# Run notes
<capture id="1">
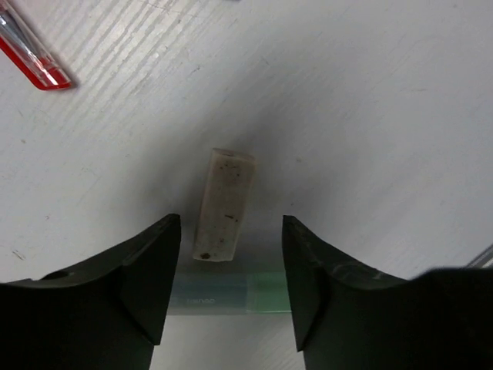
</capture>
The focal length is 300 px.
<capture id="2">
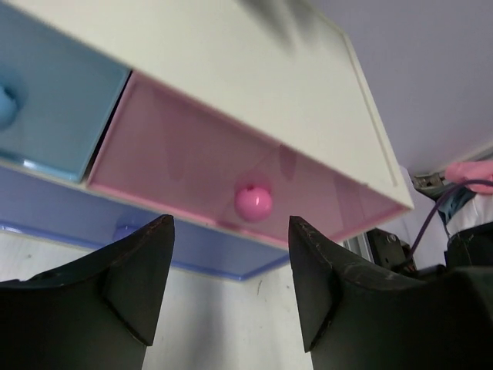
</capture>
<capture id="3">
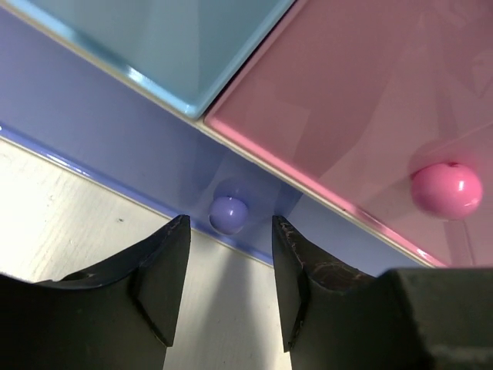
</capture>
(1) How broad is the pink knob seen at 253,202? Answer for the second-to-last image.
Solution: 0.8 in.
